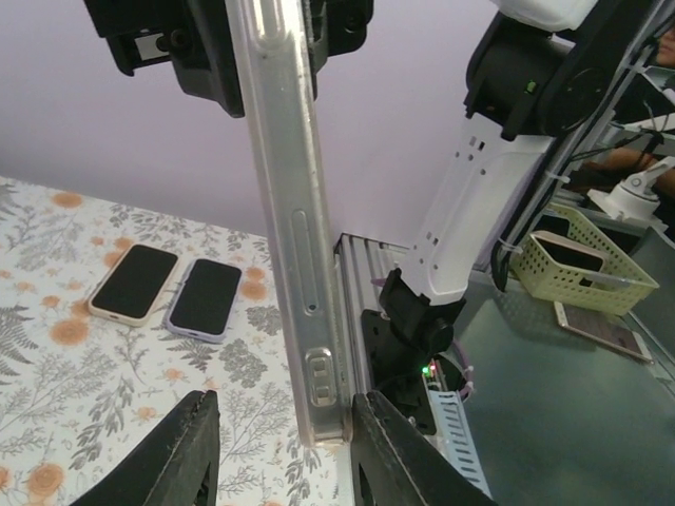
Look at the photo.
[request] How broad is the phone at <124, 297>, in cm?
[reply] around 8.1 cm
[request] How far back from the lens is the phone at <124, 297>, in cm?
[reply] around 57.7 cm
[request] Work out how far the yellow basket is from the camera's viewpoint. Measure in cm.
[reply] around 80.4 cm
